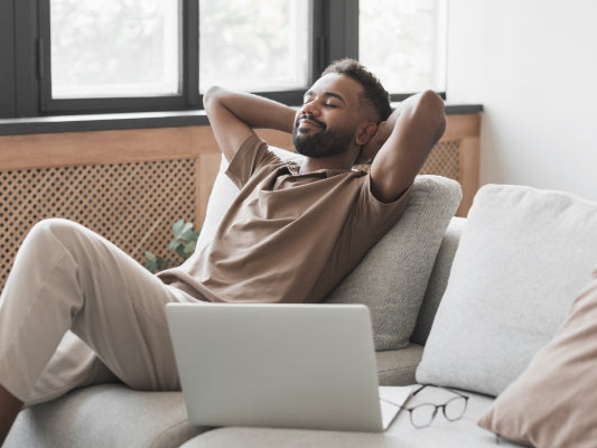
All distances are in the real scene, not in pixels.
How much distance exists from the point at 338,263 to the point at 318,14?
250 centimetres

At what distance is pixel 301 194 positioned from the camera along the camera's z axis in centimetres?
236

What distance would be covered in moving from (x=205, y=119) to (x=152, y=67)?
0.42 meters

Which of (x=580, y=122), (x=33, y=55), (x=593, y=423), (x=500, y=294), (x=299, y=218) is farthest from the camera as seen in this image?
(x=580, y=122)

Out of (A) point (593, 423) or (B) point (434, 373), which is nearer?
(A) point (593, 423)

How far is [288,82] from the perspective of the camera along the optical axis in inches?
178

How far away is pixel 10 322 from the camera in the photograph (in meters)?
1.84

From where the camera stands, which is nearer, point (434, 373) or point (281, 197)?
point (434, 373)

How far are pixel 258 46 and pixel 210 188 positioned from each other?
0.81 meters

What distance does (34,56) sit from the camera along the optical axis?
3694 mm

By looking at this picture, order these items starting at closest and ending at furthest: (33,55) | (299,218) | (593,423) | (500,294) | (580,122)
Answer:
(593,423)
(500,294)
(299,218)
(33,55)
(580,122)

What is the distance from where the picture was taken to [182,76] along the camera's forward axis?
4.10 meters

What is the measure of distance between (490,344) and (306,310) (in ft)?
1.46

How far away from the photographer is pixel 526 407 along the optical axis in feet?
5.25

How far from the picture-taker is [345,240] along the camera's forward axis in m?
2.25

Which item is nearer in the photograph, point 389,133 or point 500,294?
point 500,294

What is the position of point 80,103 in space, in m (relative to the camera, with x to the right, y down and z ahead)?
(-0.85, -0.47, 3.86)

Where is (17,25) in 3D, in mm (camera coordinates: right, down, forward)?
(-1019, -721, 3612)

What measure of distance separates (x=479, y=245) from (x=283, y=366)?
0.53 m

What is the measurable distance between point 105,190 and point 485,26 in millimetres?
2127

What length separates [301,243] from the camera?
2.26 metres

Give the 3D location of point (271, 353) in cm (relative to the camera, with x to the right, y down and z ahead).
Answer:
(-5, 22, 168)

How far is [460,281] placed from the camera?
2.00 meters
